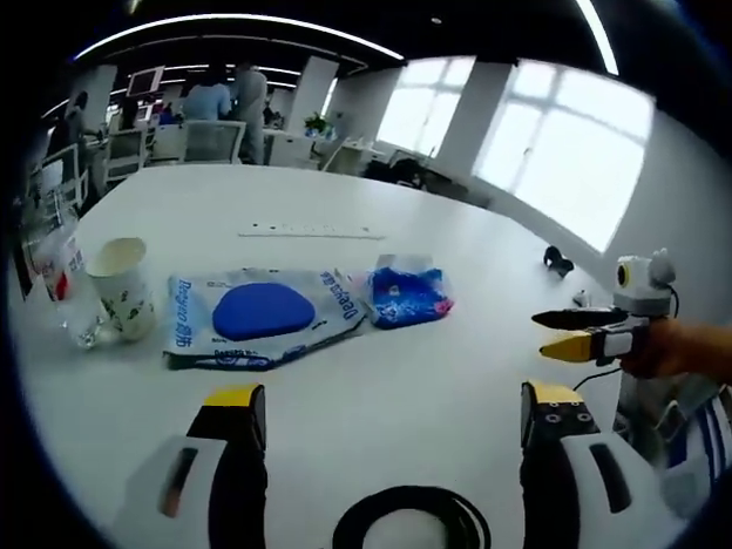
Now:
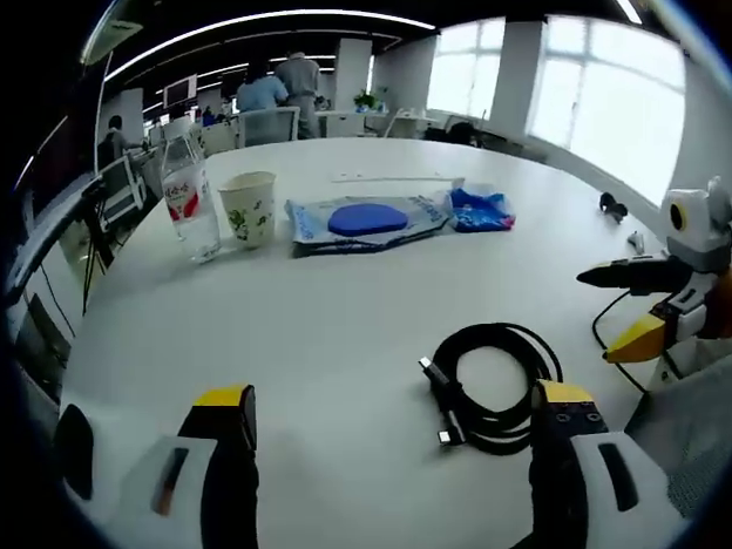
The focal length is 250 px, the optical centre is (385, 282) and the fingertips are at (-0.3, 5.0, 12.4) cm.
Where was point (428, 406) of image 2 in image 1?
out of view
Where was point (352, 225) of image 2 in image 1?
[241, 323]
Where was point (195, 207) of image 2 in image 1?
[65, 288]
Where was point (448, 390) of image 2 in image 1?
out of view
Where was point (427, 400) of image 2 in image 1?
out of view
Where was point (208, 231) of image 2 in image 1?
[84, 315]
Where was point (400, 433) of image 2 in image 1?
out of view
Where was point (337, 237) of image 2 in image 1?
[219, 344]
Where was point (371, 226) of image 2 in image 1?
[265, 326]
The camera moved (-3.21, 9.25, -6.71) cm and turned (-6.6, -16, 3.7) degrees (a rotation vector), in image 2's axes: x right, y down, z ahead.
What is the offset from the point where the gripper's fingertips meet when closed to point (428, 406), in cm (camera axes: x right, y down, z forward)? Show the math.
Same point in image 1: out of view, so can't triangulate
Estimated depth ≈ 15.7 cm
Right of the camera ≈ 3.0 cm
Down from the camera ≈ 8.7 cm
From the fingertips = (right, down, depth) − fingertips = (3.0, 8.7, 15.7) − (-0.3, 5.0, 12.4) = (3.3, 3.7, 3.3) cm
Between the fingers? no
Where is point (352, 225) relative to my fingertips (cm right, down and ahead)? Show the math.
Same point in image 1: (241, 323)
Lens distortion: too large to triangulate
Estimated depth ≈ 30.7 cm
Right of the camera ≈ -4.2 cm
Down from the camera ≈ -7.2 cm
From the fingertips = (right, down, depth) − fingertips = (-4.2, -7.2, 30.7) − (-0.3, 5.0, 12.4) = (-3.9, -12.2, 18.3) cm
Between the fingers? no
